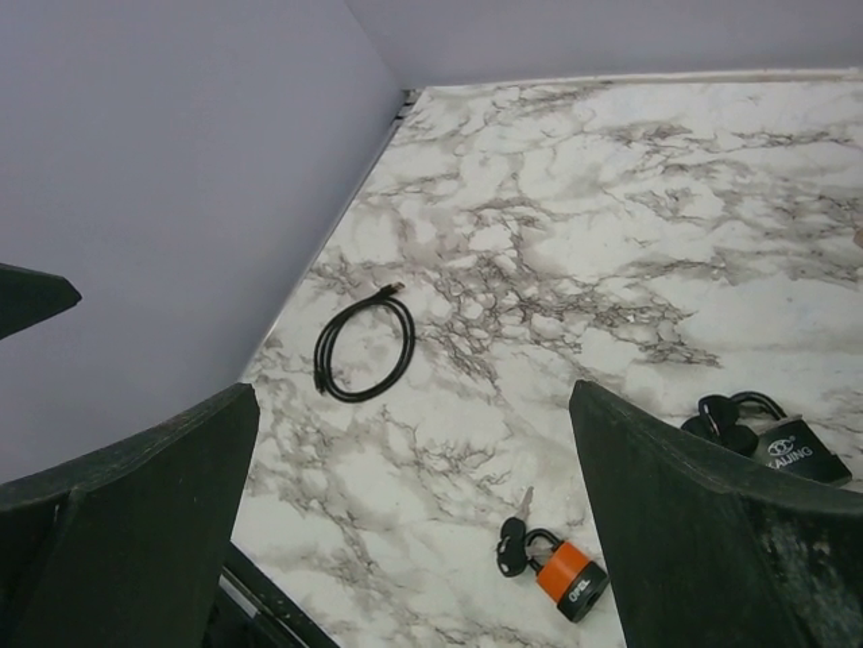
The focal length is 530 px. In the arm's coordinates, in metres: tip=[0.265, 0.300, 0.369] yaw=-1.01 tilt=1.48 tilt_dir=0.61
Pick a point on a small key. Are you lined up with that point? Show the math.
Small key: pixel (510, 546)
Where the gripper would land, going straight down: (636, 574)
Gap right in the image: about -0.093 m
Gap up in the image: about 0.027 m
Image right, in the arm's axes = (cos(yaw), sin(yaw)) = (cos(-1.01), sin(-1.01)) = (0.532, -0.847)
Image up, in the arm's axes = (-sin(yaw), cos(yaw)) = (0.847, 0.532)
Move = gap right * image right + gap up * image up = -0.093 * (0.532, -0.847) + 0.027 * (0.847, 0.532) = (-0.027, 0.093) m
New position = tip + move = (0.265, 0.300) + (-0.027, 0.093) = (0.238, 0.393) m
Length of the move = sqrt((-0.027)^2 + 0.093^2) = 0.097 m
Lined up (within 0.02 m)? 0.097 >= 0.02, so no
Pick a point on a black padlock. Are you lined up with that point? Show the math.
Black padlock: pixel (789, 446)
Where the gripper would land, going straight down: (636, 574)
Gap right in the image: about 0.127 m
Gap up in the image: about 0.071 m
Image right, in the arm's axes = (cos(yaw), sin(yaw)) = (cos(-1.01), sin(-1.01)) = (0.532, -0.847)
Image up, in the arm's axes = (-sin(yaw), cos(yaw)) = (0.847, 0.532)
Move = gap right * image right + gap up * image up = 0.127 * (0.532, -0.847) + 0.071 * (0.847, 0.532) = (0.128, -0.070) m
New position = tip + move = (0.265, 0.300) + (0.128, -0.070) = (0.393, 0.230) m
Length of the move = sqrt(0.128^2 + (-0.070)^2) = 0.146 m
Lined up (within 0.02 m)? 0.146 >= 0.02, so no
